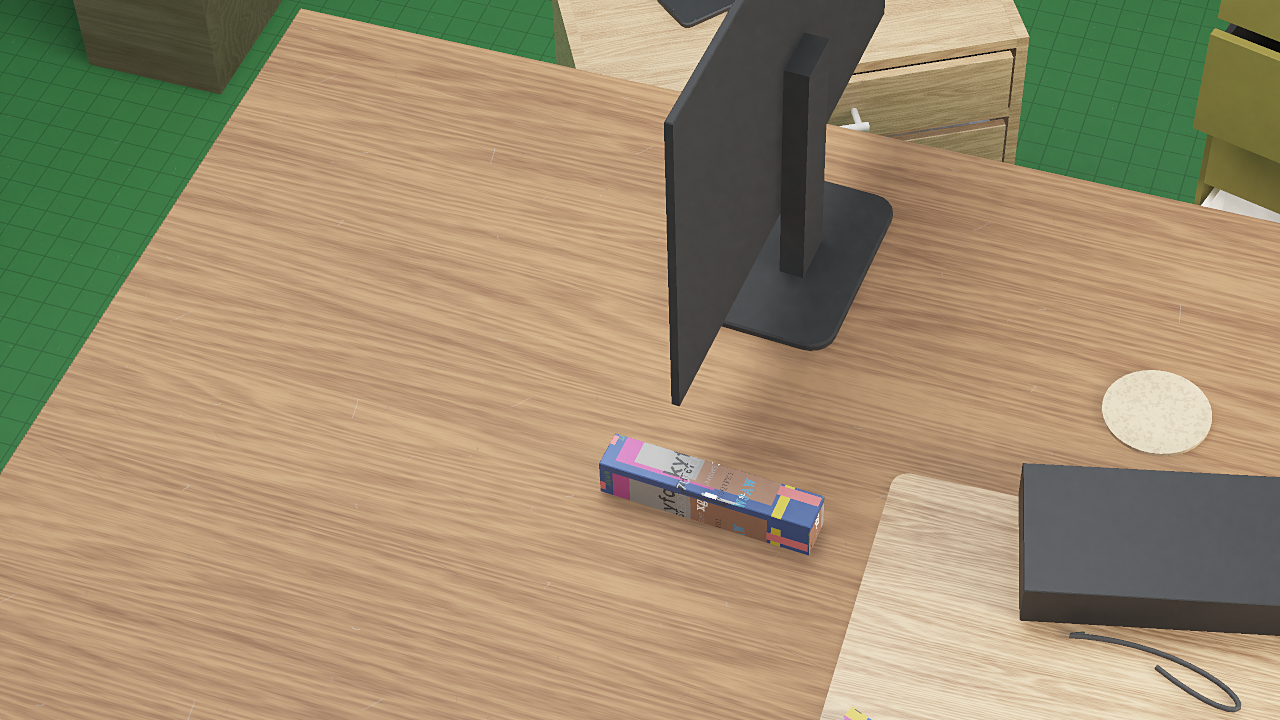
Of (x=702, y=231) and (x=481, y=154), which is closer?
(x=702, y=231)

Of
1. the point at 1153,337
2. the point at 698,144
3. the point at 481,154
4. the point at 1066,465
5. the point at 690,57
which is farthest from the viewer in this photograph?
the point at 690,57

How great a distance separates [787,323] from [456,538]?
40.0 centimetres

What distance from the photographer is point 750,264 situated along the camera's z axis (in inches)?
96.08

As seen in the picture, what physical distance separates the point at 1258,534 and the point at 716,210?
56.0cm

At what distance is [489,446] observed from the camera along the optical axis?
242.9 cm

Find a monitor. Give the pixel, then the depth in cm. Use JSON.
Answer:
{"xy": [766, 183], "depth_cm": 241.2}

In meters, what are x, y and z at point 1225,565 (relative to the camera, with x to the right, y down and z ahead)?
(0.515, 0.181, 2.257)

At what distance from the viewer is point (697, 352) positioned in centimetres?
234.5

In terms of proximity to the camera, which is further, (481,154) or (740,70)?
(481,154)

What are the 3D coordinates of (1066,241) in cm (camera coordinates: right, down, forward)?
(42.9, -11.9, 258.3)

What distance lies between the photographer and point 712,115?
2173mm

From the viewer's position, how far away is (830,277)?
2.546m

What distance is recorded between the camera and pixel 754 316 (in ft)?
8.250

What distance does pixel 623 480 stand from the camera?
236.2 centimetres

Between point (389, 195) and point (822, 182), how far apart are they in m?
0.459

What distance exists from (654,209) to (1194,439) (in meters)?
0.597

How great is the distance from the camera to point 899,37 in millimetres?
3015
